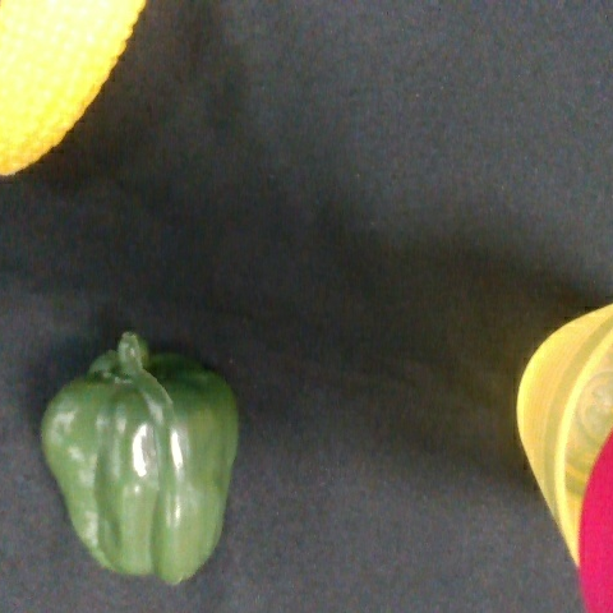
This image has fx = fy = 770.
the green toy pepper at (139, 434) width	4.8 centimetres.
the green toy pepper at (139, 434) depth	18.7 centimetres.
